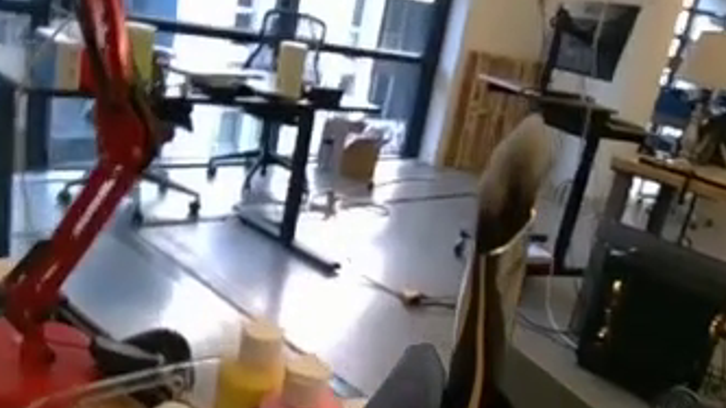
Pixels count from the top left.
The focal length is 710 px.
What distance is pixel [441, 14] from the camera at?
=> 540.0 cm.
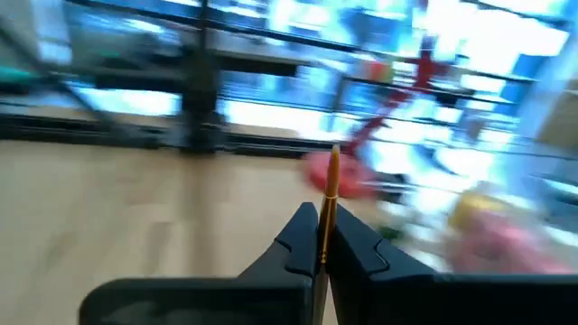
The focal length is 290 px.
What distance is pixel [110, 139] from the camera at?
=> 55.9 cm.
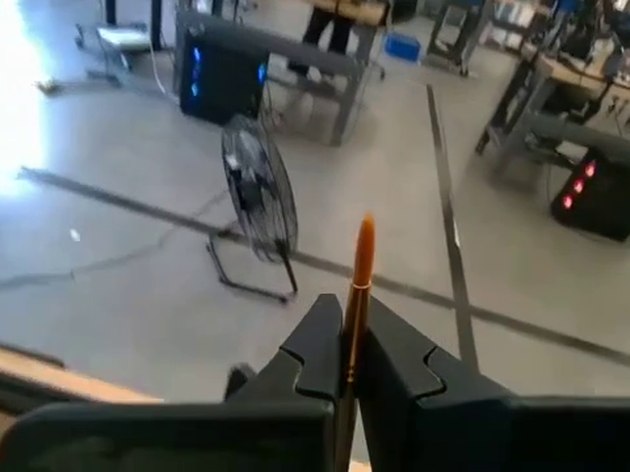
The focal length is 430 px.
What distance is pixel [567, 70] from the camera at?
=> 254.9 cm.
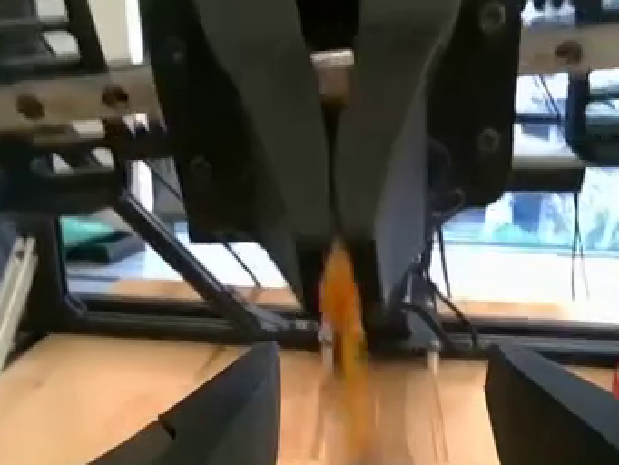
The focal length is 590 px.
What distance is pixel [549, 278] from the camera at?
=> 302.5 cm.
